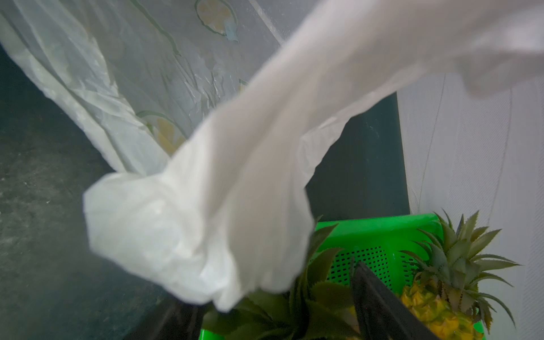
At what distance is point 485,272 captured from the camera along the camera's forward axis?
223 millimetres

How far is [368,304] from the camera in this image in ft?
0.25

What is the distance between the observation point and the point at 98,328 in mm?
168

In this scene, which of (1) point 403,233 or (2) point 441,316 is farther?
(1) point 403,233

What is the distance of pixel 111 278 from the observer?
179mm

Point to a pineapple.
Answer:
(317,297)

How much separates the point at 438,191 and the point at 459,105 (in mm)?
178

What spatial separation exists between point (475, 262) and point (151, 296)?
1.178ft

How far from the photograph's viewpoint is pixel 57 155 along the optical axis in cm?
18.2

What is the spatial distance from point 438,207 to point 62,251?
0.59 metres

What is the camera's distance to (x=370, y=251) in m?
0.30

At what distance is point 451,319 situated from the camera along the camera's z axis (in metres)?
0.21

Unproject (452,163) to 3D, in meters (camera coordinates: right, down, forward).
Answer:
(0.370, -0.005, 0.404)

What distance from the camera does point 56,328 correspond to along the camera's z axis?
157mm

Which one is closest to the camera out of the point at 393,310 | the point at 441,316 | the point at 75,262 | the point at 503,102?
the point at 393,310

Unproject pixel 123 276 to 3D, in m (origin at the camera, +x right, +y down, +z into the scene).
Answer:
(-0.149, 0.099, 0.184)

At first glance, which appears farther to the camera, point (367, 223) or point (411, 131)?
point (411, 131)

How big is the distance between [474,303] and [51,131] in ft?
1.56
